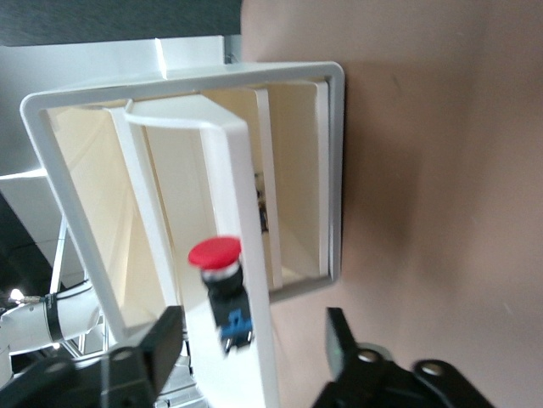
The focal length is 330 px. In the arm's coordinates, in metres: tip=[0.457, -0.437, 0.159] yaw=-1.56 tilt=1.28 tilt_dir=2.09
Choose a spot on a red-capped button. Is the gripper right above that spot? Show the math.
Red-capped button: at (217, 252)
Going straight down, the gripper lands at: (498, 255)
Gap right in the image: about -0.066 m
Gap up in the image: about 0.001 m
Image right, in the arm's axes = (cos(yaw), sin(yaw)) = (cos(-1.56), sin(-1.56)) = (0.011, -1.000)
Image up, in the arm's axes = (-sin(yaw), cos(yaw)) = (1.000, 0.011)
Move = gap right * image right + gap up * image up = -0.066 * (0.011, -1.000) + 0.001 * (1.000, 0.011) = (0.000, 0.066) m
New position = tip + move = (0.457, -0.437) + (0.000, 0.066) = (0.457, -0.371) m
Distance to move = sqrt(0.000^2 + 0.066^2) = 0.066 m
Lined up (within 0.02 m)? 0.066 >= 0.02, so no
